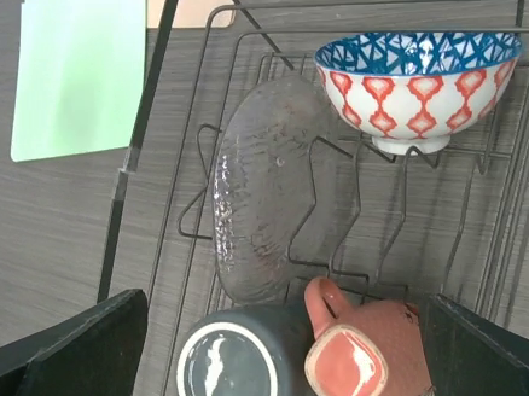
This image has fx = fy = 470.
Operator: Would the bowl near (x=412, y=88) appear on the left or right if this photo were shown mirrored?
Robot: left
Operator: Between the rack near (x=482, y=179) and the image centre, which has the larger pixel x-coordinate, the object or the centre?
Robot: the object
